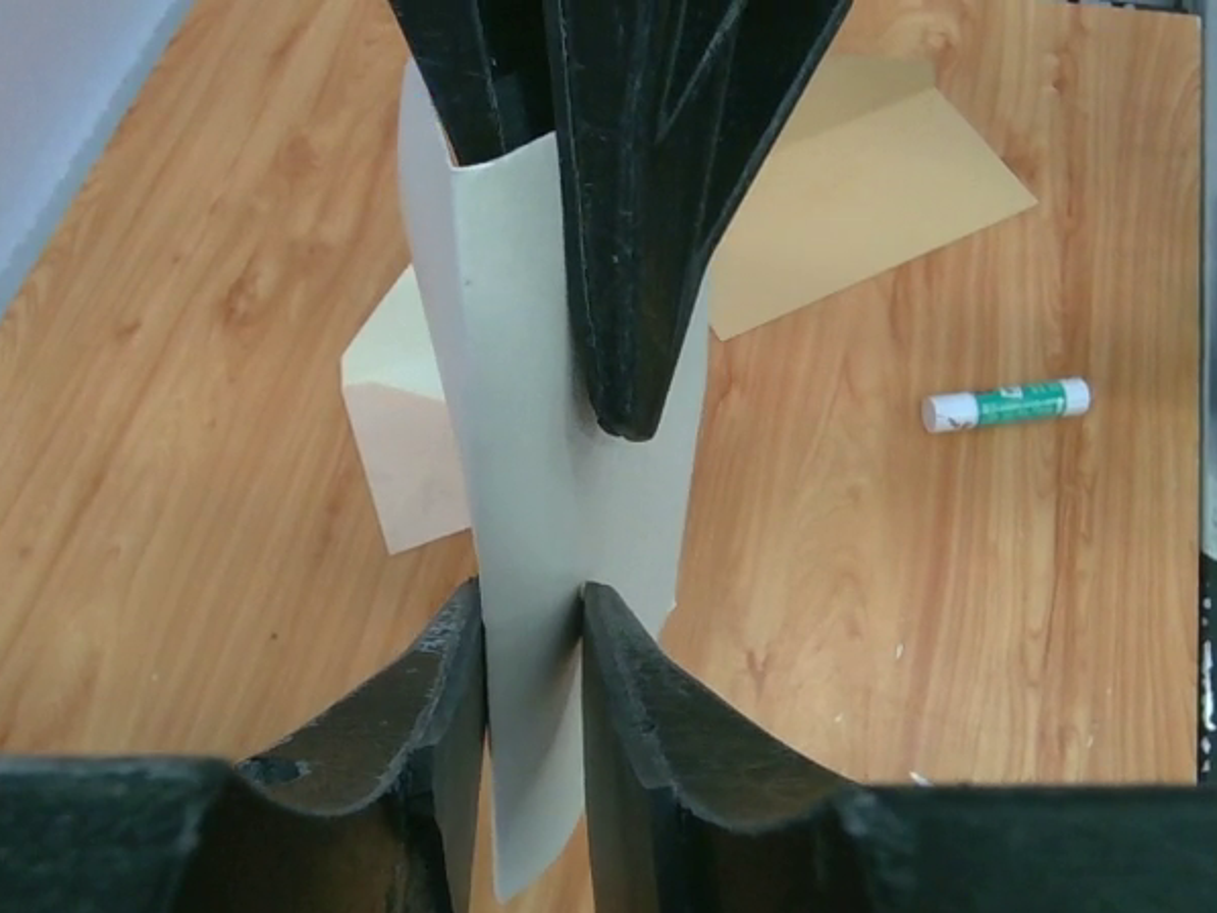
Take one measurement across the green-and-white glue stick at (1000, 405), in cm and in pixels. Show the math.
Physical size ≈ 8.7 cm
Edge pixels: (924, 415), (1090, 394)
Size in the image = √((1090 - 924)² + (415 - 394)²) = 167 px
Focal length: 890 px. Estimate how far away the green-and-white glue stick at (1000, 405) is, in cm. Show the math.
Distance = focal length × physical size / size in the image = 890 × 8.7 / 167 = 46.4 cm
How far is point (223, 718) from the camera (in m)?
0.45
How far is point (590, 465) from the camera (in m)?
0.13
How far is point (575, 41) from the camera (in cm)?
9.7
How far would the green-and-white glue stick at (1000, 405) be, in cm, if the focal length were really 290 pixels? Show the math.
Distance = focal length × physical size / size in the image = 290 × 8.7 / 167 = 15.1 cm
